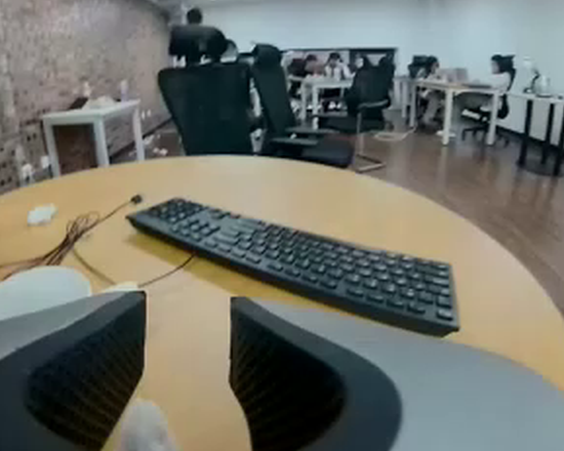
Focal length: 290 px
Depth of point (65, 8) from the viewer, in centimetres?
161cm from the camera.
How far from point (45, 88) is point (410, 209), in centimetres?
253cm or so.
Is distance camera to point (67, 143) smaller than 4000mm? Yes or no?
yes
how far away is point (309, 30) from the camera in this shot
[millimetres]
Close to 4275mm.
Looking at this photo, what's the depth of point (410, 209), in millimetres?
Approximately 509mm.
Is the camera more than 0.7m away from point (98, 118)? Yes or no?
yes
